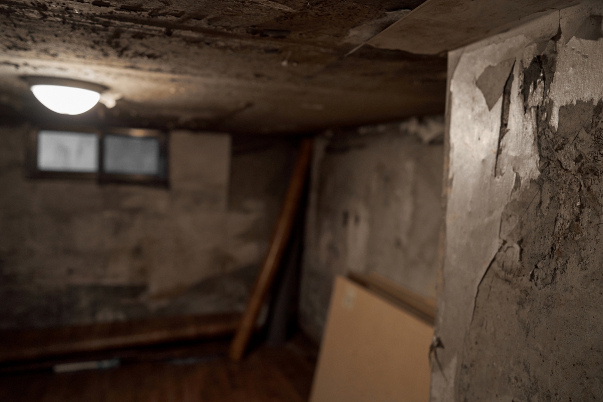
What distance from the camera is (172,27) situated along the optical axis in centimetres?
107

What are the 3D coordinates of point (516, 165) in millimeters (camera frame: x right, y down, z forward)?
(510, -84, 903)

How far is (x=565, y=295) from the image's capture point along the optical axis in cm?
79

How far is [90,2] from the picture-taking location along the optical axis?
0.91 metres

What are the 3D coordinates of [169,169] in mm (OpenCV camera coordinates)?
(-1329, -321, 3838)

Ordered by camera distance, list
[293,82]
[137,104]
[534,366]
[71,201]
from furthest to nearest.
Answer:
[71,201] → [137,104] → [293,82] → [534,366]

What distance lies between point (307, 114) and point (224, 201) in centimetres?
181

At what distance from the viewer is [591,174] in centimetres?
74

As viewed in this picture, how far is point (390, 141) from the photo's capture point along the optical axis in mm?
2855

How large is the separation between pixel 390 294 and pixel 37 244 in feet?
10.5

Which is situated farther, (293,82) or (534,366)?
(293,82)

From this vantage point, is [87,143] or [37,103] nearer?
[37,103]

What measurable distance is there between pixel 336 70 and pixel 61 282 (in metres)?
3.49

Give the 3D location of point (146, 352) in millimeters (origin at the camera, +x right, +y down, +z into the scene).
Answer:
(-1464, 1435, 3609)

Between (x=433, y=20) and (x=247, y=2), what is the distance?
1.49 ft

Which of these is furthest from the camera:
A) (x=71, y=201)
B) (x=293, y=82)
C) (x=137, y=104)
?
(x=71, y=201)

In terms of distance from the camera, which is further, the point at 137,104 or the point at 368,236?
the point at 368,236

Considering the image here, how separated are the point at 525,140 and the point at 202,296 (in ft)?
12.3

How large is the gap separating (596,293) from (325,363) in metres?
2.41

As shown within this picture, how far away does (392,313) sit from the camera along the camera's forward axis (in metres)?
2.41

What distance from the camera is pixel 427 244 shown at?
249cm

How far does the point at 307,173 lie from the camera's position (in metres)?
4.02

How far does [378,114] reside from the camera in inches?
96.7
